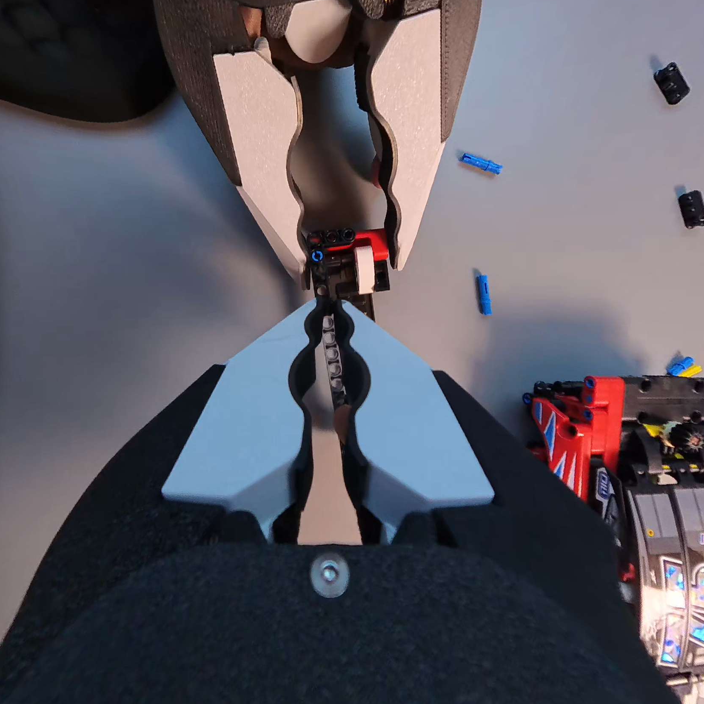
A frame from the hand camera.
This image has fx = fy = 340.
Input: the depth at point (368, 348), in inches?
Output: 4.1 in
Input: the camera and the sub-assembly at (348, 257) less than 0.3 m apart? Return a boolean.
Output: True
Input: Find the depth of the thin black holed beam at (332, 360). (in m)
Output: 0.172 m
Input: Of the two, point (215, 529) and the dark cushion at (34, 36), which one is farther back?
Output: The dark cushion at (34, 36)
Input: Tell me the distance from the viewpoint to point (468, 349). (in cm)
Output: 21.3 cm
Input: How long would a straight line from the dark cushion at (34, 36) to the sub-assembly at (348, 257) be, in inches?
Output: 6.5 in
